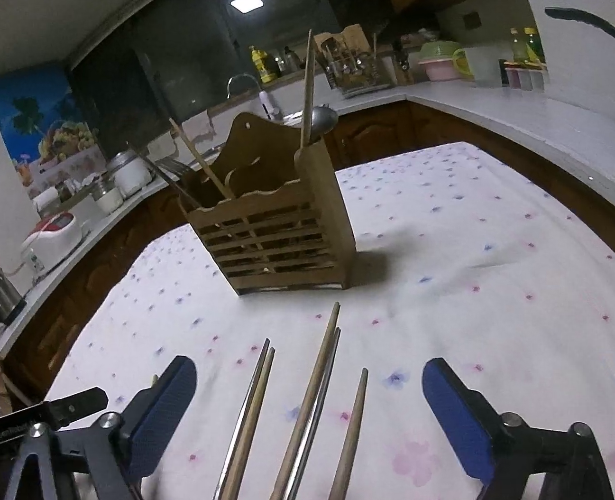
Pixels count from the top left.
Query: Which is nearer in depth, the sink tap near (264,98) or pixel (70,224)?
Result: pixel (70,224)
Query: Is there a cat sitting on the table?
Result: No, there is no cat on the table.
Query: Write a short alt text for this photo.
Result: A brown slatted utensil holder and several thin sticks lie on a flowery white tablecloth in a kitchen.
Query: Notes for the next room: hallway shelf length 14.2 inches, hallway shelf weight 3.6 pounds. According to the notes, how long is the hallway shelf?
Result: 14.2 inches
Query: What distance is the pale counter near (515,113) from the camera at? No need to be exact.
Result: 441 millimetres
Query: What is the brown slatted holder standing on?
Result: A white cloth with a flower pattern
